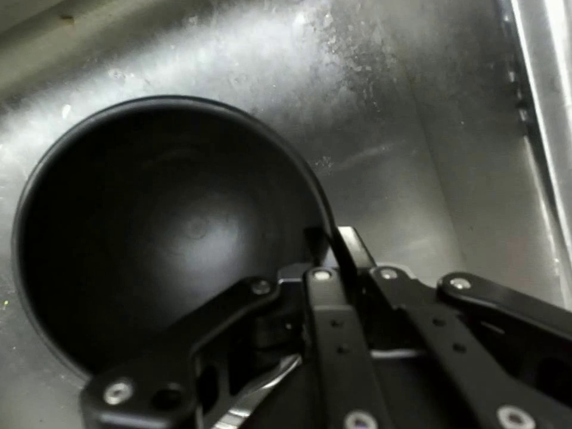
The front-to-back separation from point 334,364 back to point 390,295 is 0.035 m.
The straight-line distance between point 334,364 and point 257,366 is 0.043 m.
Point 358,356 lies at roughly 0.090 m from the camera.
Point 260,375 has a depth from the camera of 0.122 m.
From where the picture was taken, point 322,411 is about 0.074 m away.
